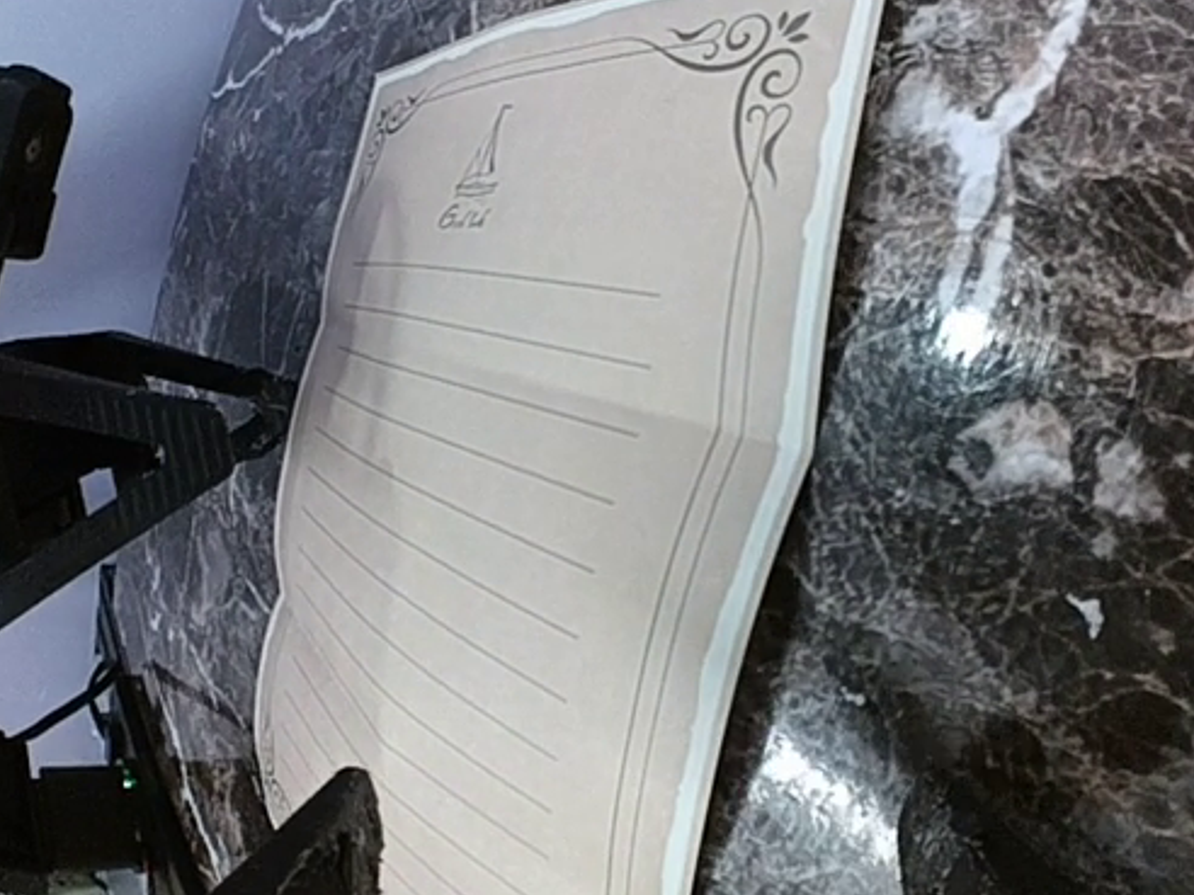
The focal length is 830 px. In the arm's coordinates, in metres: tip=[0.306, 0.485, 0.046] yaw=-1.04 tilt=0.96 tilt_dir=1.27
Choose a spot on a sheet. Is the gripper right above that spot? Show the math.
Sheet: pixel (549, 445)
Going straight down, the gripper lands at: (781, 768)
Offset right in the image ≈ -0.051 m
Offset up in the image ≈ 0.055 m
Image right, in the arm's axes = (cos(yaw), sin(yaw)) = (cos(-1.04), sin(-1.04)) = (0.506, -0.862)
Image up, in the arm's axes = (-sin(yaw), cos(yaw)) = (0.862, 0.506)
Move = offset right × image right + offset up × image up = -0.051 × (0.506, -0.862) + 0.055 × (0.862, 0.506) = (0.022, 0.072) m
Goal = tip + move = (0.306, 0.485) + (0.022, 0.072) = (0.328, 0.557) m
Distance to move = √(0.022² + 0.072²) = 0.075 m
Lined up (within 0.02 m)? 0.075 ≥ 0.02, so no
